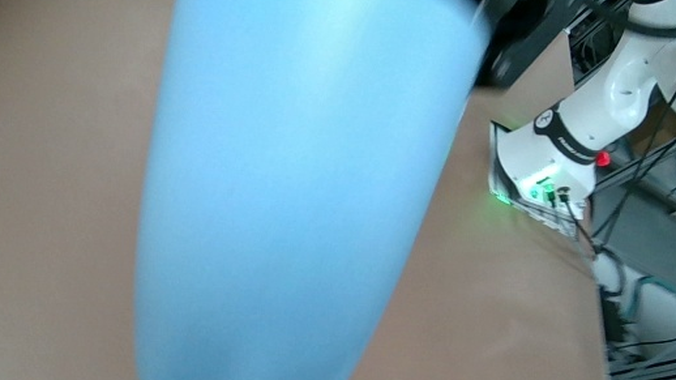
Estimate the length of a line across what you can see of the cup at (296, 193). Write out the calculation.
Actual size ≈ 10.7 cm
Endpoints: (151, 145), (417, 234)
Size in pixels = √((417 − 151)² + (234 − 145)²) = 280 px
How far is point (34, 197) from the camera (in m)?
0.56
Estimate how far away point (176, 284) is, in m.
0.19
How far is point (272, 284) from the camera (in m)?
0.18
